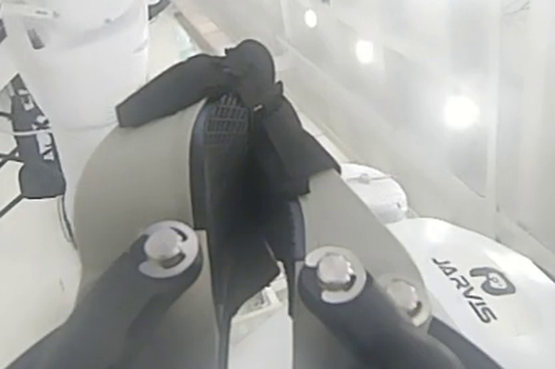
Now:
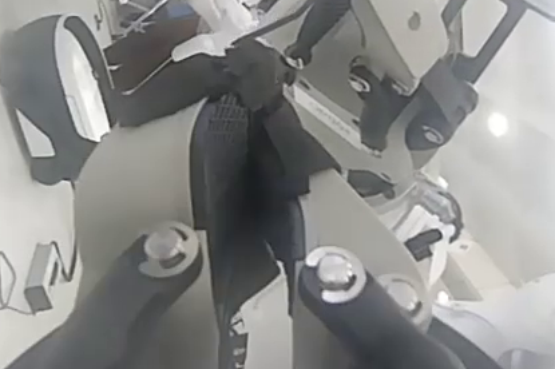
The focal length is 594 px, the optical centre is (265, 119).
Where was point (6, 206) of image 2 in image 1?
out of view
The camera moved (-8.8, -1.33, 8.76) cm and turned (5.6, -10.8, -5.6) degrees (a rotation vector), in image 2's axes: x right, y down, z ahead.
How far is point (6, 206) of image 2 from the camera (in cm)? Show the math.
Same point in image 1: out of view, so can't triangulate
Estimated depth ≈ 219.1 cm
